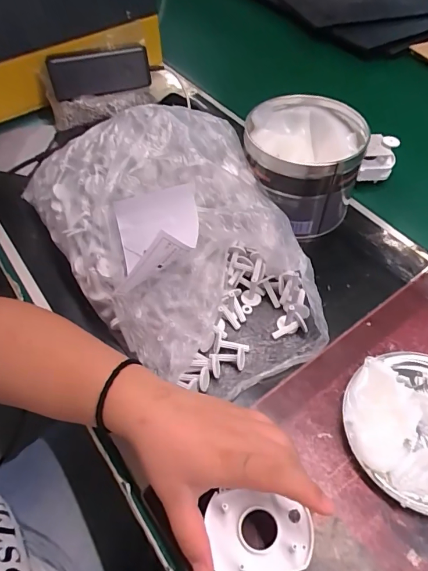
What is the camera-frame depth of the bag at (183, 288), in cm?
39.5
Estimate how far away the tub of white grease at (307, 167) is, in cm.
46.7
